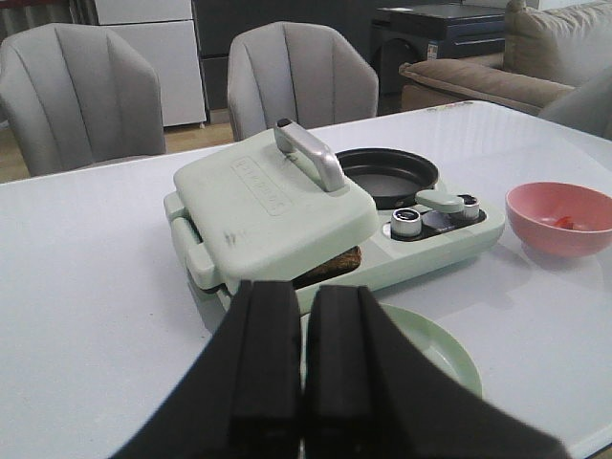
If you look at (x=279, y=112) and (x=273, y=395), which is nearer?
(x=273, y=395)

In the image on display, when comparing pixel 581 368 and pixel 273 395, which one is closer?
pixel 273 395

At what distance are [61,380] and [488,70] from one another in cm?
176.5

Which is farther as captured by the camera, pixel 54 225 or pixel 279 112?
pixel 279 112

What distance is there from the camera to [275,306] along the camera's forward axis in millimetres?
103

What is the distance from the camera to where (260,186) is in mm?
518

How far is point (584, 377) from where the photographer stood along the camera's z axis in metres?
0.422

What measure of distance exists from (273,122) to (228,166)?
3.082ft

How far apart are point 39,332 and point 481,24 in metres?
2.227

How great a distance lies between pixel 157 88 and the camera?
1.644 meters

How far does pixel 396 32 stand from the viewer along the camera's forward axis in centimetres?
241.1

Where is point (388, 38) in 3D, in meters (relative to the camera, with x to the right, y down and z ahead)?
(0.428, -0.886, 2.463)

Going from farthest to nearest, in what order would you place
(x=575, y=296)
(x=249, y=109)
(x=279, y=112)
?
(x=279, y=112) → (x=249, y=109) → (x=575, y=296)

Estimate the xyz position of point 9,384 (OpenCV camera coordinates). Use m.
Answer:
(-0.274, 0.162, 0.433)

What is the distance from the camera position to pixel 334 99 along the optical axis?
4.950 ft

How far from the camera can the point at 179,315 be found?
0.508 metres

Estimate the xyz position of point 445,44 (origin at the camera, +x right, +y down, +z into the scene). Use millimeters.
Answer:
(628, -744, 2144)

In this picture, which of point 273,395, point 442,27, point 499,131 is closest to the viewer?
point 273,395

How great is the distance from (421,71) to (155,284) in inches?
66.42

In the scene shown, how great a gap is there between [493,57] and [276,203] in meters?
1.955

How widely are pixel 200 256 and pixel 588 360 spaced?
37.9cm

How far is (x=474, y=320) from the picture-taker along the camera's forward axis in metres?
0.489

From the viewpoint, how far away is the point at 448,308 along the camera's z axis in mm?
508
